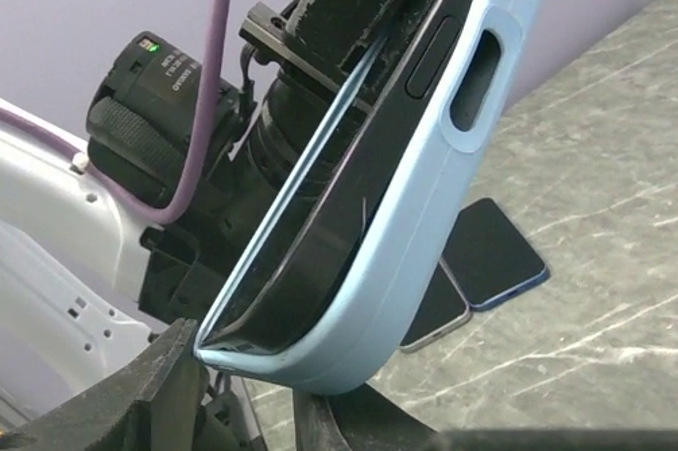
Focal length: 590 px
Should the TCP slide left or right to align with the phone at (492, 260)? -> right
In the approach direction, what's the distance between the fingertips and the phone at (492, 260)? -> 25.9 cm
